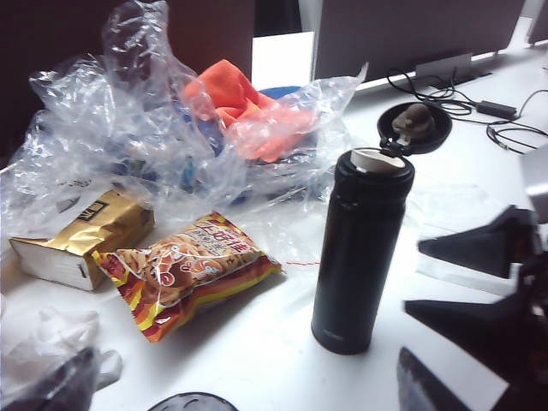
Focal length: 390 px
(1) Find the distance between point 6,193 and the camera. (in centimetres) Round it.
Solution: 43 centimetres.
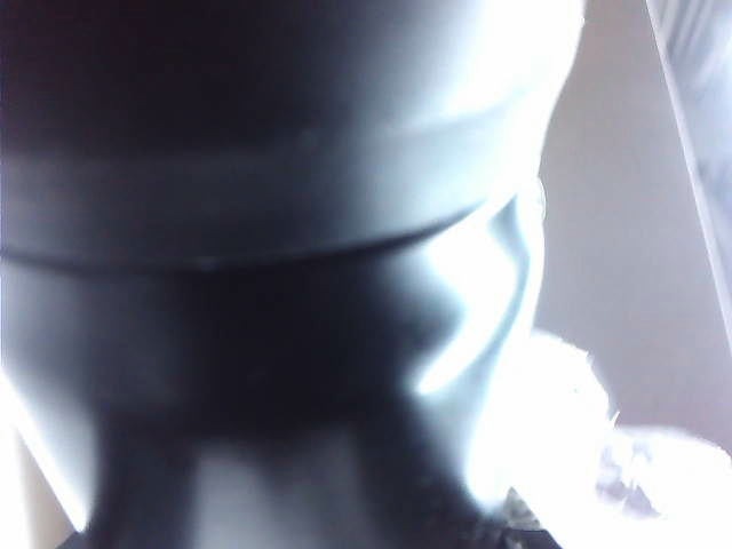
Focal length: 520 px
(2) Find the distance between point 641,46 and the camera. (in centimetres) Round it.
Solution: 54 centimetres.
